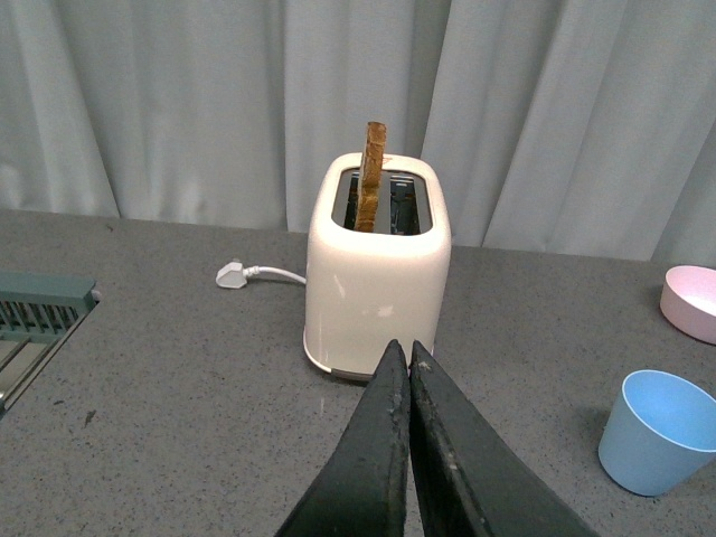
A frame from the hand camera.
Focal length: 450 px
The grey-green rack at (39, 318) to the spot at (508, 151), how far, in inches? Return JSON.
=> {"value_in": 25.5}
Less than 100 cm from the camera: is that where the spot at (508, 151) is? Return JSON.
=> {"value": true}
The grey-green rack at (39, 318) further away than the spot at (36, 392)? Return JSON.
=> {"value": true}
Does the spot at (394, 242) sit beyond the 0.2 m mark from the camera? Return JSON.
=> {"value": true}
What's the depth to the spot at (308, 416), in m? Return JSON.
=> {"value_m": 0.413}
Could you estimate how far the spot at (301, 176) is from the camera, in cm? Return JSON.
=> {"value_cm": 63.9}
